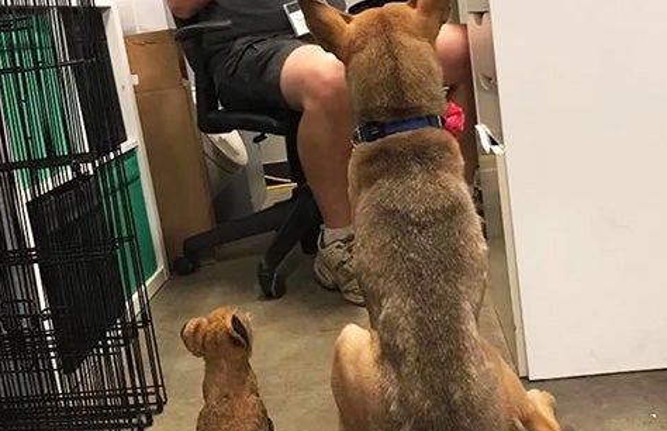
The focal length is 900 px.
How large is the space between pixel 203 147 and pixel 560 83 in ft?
5.54

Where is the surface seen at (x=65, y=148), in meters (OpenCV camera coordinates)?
(-0.55, -0.14, 1.81)

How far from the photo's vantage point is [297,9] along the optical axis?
2431mm

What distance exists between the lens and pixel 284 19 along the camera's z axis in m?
2.46

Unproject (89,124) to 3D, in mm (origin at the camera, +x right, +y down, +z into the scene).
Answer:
(-496, -185, 1811)

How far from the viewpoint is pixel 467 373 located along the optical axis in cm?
130

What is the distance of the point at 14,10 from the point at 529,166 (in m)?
1.01

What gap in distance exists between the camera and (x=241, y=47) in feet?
7.99

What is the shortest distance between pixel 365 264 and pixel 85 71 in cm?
76

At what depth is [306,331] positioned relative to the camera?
7.18 feet

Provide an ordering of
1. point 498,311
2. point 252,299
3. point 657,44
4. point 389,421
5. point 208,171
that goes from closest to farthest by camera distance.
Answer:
point 389,421
point 657,44
point 498,311
point 252,299
point 208,171

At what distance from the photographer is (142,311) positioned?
1.80 meters

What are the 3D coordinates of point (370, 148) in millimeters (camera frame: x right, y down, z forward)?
(59, -107, 1462)

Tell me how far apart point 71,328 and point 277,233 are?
945 millimetres

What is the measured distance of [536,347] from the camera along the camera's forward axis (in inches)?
67.2

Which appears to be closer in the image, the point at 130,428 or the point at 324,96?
the point at 130,428

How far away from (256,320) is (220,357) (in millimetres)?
770

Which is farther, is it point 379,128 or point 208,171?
point 208,171

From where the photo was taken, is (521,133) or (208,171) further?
(208,171)

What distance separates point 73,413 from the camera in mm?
1779

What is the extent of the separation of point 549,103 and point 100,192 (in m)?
0.88

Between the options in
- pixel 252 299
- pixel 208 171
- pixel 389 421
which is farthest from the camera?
pixel 208 171

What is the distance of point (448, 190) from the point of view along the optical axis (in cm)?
141
